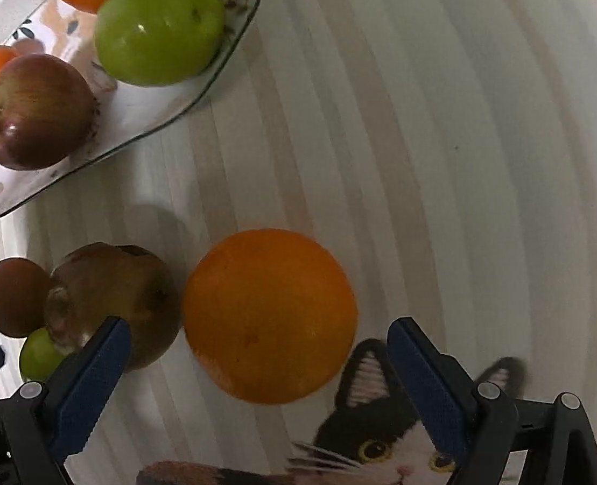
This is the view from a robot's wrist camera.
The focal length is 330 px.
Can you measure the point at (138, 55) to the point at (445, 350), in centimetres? I'd say 17.9 cm.
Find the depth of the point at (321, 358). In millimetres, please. It's about 104 mm away.
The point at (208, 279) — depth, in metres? Depth: 0.111 m.
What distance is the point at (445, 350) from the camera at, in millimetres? It's 134 mm away.
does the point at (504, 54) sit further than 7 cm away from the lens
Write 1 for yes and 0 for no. 1
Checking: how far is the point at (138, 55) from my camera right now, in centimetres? About 10.4 cm.
